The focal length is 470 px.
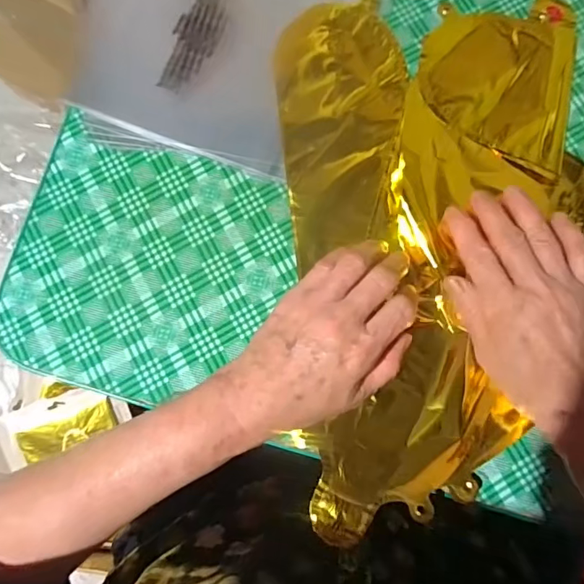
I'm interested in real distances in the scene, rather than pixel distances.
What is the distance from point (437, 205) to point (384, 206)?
40 mm

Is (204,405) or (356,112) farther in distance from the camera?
(356,112)

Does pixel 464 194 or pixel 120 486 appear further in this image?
pixel 464 194

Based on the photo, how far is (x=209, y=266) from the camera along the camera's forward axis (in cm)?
36.2

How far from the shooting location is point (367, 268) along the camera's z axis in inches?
12.50

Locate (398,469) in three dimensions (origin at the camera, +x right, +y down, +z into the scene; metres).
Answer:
(0.076, 0.125, 0.331)

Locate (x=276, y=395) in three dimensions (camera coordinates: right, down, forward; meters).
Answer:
(-0.010, 0.067, 0.305)

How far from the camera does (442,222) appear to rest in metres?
0.351

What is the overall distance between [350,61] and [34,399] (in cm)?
64.9

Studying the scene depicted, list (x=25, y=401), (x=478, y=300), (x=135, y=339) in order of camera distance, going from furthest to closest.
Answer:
(x=25, y=401)
(x=135, y=339)
(x=478, y=300)

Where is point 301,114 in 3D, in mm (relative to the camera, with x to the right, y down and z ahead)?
(8, -142, 370)

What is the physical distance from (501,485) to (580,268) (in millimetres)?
162

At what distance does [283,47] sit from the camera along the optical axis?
0.372 metres

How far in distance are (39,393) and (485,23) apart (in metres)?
0.733

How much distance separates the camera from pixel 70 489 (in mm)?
291

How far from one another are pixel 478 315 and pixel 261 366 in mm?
153

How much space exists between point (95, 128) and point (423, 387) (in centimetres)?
32.6

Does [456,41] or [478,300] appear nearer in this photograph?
[478,300]

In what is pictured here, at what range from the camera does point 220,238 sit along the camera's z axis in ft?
1.196

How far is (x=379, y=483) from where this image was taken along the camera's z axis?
0.329m

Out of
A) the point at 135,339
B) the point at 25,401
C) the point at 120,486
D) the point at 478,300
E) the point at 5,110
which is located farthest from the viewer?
the point at 5,110

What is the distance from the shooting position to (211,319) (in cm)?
35.6

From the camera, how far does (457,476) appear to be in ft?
1.066
